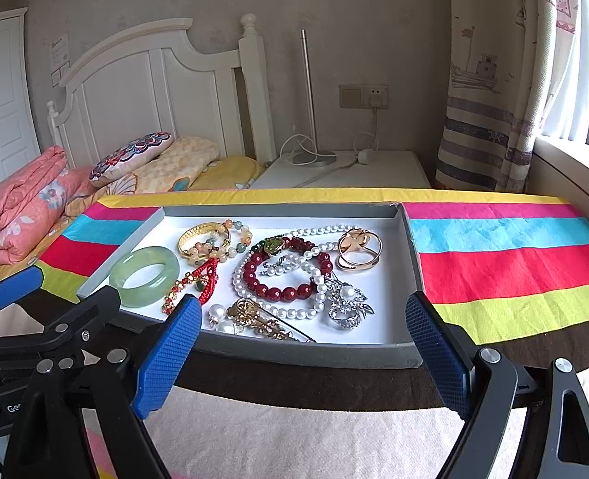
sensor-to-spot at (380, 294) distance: 215 millimeters
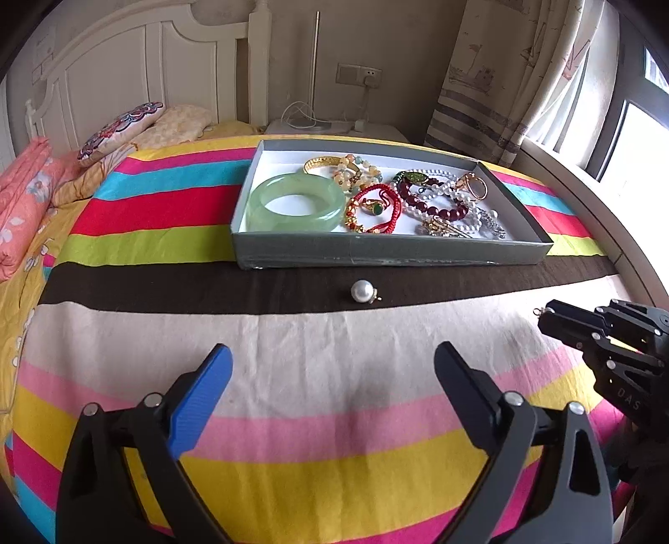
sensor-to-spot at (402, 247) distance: 165 millimeters
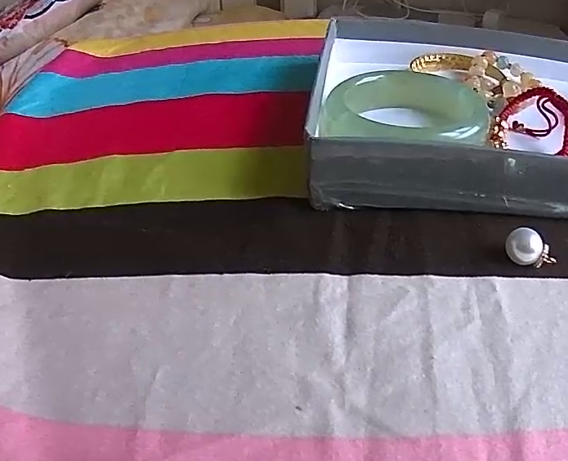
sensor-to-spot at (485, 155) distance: 171 millimeters
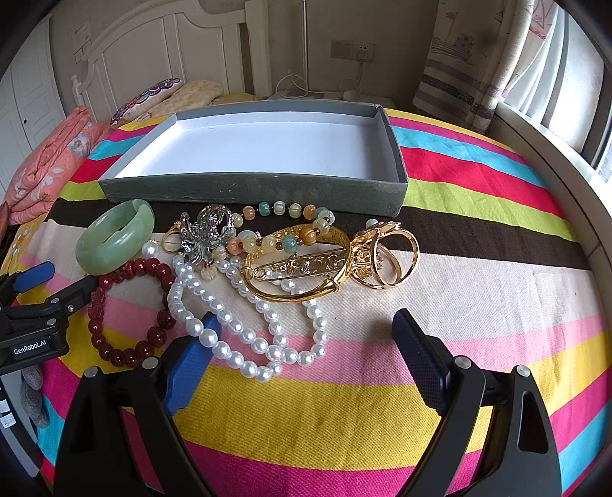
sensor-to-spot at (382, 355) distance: 106 millimeters
